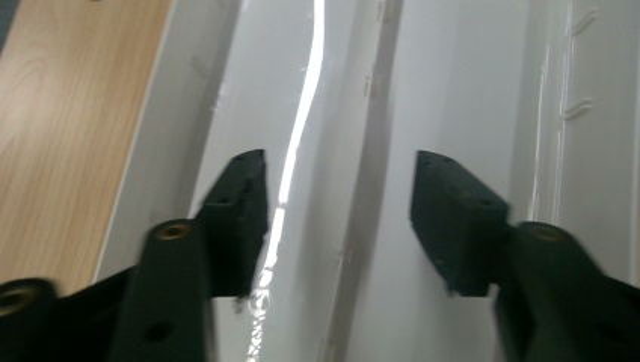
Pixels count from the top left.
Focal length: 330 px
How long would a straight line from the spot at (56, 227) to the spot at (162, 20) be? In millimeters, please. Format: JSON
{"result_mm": 207}

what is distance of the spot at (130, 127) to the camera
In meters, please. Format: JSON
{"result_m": 0.287}

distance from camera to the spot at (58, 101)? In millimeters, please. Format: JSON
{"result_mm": 303}

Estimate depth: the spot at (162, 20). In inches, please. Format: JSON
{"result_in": 11.9}

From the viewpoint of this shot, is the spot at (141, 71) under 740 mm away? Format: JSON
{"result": true}

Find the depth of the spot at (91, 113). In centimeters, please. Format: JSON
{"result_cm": 29.5}

